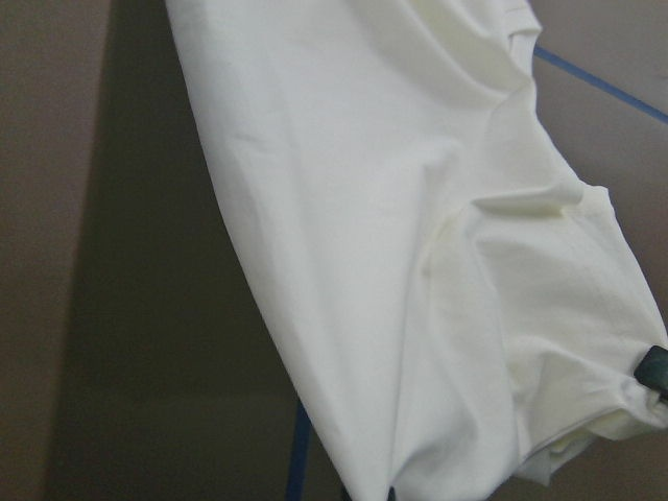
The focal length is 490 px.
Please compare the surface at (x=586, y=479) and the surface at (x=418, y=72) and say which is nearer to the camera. surface at (x=418, y=72)
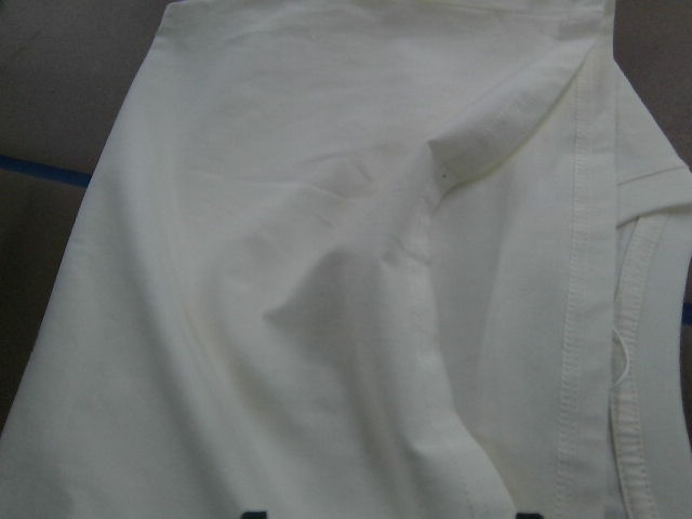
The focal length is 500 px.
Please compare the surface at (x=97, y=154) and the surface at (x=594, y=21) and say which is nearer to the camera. surface at (x=594, y=21)
